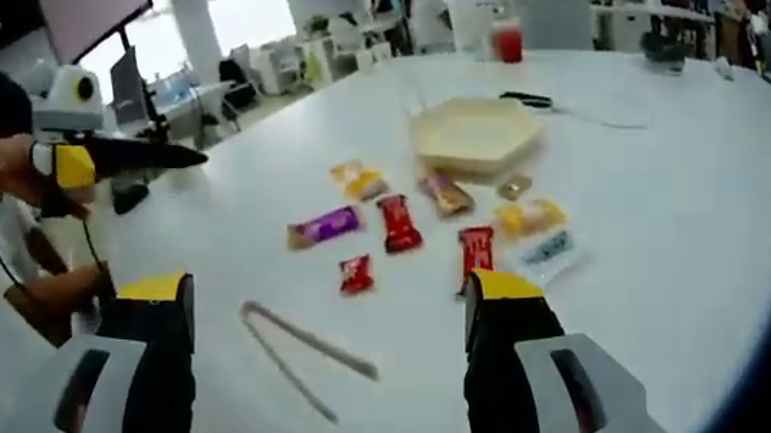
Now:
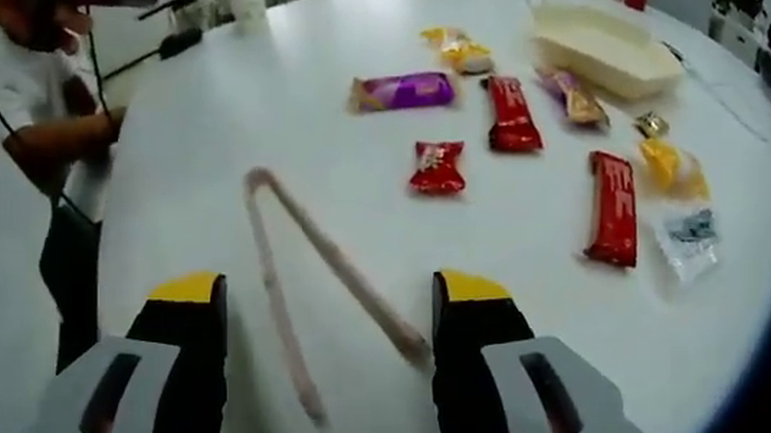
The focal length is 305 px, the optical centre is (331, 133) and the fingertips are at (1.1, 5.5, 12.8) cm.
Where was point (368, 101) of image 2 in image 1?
[302, 240]
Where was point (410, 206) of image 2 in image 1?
[345, 302]
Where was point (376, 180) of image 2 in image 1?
[320, 292]
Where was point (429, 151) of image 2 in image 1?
[348, 266]
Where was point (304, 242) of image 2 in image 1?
[291, 337]
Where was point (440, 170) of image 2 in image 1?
[357, 276]
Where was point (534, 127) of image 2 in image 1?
[415, 230]
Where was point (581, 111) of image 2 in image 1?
[449, 205]
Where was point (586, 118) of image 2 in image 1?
[454, 208]
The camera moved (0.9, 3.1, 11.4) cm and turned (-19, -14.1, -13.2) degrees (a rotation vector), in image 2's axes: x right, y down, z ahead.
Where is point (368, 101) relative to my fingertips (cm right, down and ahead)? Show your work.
In image 1: (302, 240)
Lens distortion: too large to triangulate
Depth: about 23.1 cm
Right of the camera = (x - centre x) * depth / focal length = (368 - 331) * 23.1 / 305 = 2.8 cm
Down from the camera = (y - centre y) * depth / focal length = (101 - 133) * 23.1 / 305 = -2.4 cm
From the fingertips = (right, down, depth) - fingertips = (2.8, -2.4, 23.1) - (1.1, 5.5, 12.8) = (1.7, -7.9, 10.3) cm
Between the fingers? no
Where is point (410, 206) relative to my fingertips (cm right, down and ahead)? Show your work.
In image 1: (345, 302)
Lens distortion: too large to triangulate
Depth: about 15.5 cm
Right of the camera: about 4.2 cm
Down from the camera: about 3.8 cm
From the fingertips = (right, down, depth) - fingertips = (4.2, 3.8, 15.5) - (1.1, 5.5, 12.8) = (3.1, -1.7, 2.7) cm
Between the fingers? no
